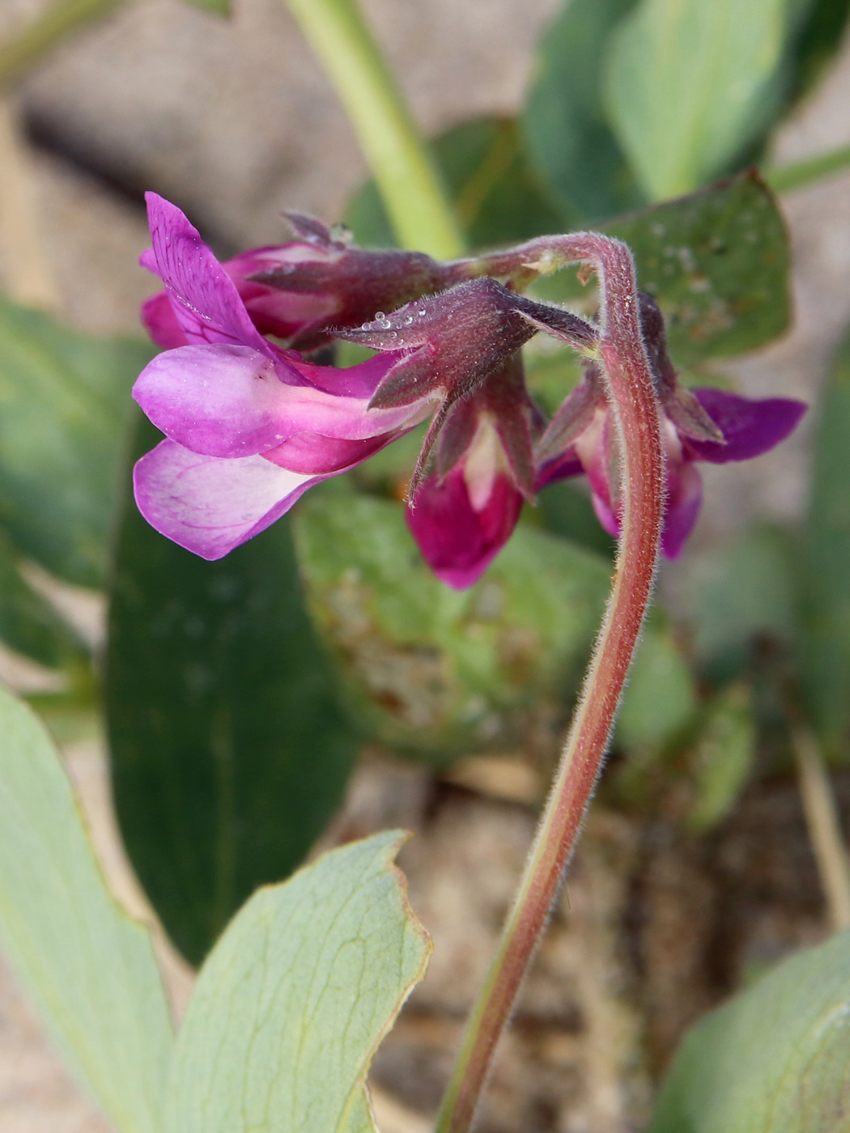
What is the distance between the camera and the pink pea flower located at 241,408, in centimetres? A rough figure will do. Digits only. 11
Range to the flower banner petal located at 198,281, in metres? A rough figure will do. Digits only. 0.11
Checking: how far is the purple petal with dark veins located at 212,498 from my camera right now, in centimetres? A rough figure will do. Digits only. 11
